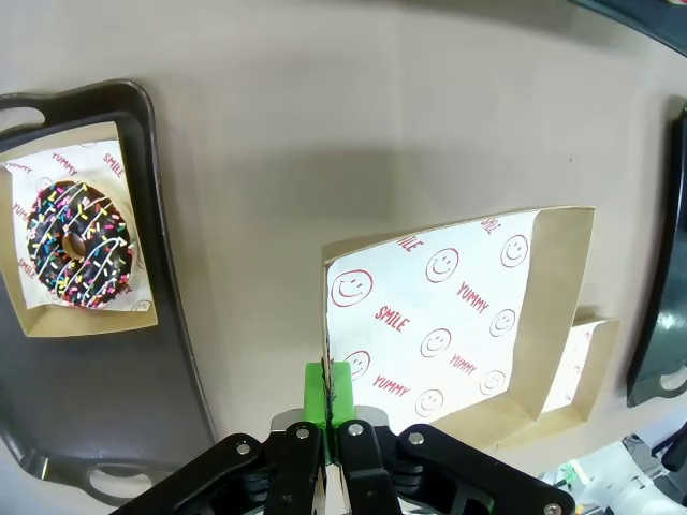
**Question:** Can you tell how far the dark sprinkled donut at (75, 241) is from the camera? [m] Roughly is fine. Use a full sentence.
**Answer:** The distance between the lens and the dark sprinkled donut at (75, 241) is 0.22 m.

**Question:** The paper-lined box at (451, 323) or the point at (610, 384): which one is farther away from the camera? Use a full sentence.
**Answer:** In terms of distance to the camera, between the paper-lined box at (451, 323) and the point at (610, 384) the larger belongs to the point at (610, 384).

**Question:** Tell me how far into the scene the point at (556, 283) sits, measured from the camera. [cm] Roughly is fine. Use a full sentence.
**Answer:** From the viewpoint of this photo, the point at (556, 283) is 19 cm away.

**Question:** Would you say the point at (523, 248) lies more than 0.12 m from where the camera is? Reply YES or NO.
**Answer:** YES

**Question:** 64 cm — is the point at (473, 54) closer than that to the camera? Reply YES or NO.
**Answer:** YES

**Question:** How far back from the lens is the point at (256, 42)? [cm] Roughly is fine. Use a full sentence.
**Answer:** Seen from the camera, the point at (256, 42) lies at a depth of 24 cm.

